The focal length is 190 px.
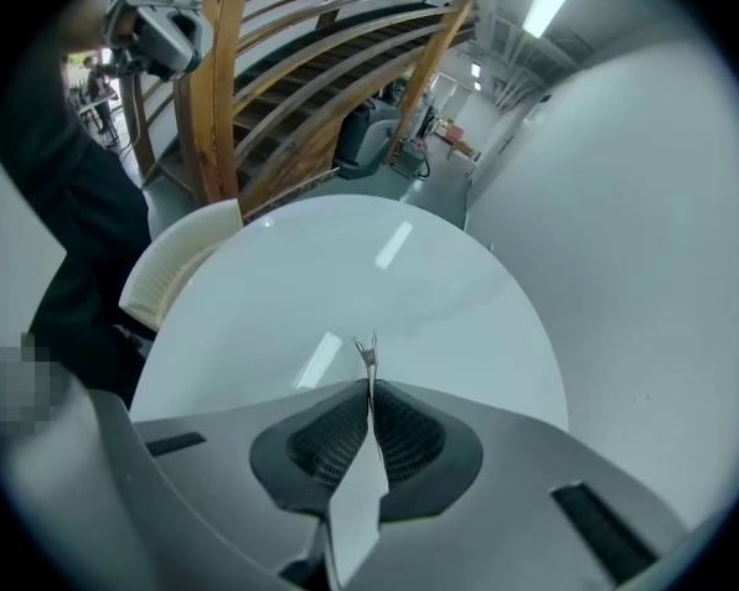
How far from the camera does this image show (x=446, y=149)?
3527 mm

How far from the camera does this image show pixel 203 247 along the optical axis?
0.274 metres

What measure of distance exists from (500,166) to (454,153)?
256.0cm

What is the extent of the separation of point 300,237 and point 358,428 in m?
0.194

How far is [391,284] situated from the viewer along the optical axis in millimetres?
214

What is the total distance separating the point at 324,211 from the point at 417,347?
205 millimetres

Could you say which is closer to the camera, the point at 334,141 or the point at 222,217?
the point at 222,217

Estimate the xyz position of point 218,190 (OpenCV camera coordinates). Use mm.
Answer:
(-583, -402, 554)

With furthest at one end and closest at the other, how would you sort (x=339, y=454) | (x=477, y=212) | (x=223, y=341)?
(x=477, y=212), (x=223, y=341), (x=339, y=454)

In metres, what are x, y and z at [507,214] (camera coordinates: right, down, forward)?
(0.927, -0.540, 1.030)

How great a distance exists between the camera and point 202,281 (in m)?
0.144

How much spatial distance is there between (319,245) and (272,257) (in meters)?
0.053

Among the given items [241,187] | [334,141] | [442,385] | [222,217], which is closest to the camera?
[442,385]

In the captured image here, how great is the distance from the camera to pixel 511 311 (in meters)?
0.267

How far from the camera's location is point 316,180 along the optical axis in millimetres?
1345

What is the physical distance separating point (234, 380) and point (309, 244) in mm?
153

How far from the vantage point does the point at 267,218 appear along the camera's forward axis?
200mm

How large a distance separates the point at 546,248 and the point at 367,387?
0.871 meters

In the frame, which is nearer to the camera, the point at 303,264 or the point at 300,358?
the point at 300,358

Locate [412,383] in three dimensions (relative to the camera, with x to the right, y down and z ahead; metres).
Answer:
(0.040, 0.083, 0.165)

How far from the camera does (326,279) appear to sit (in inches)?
7.47

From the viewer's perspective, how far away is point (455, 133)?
10.095 ft

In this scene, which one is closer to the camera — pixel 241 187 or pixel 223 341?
pixel 223 341
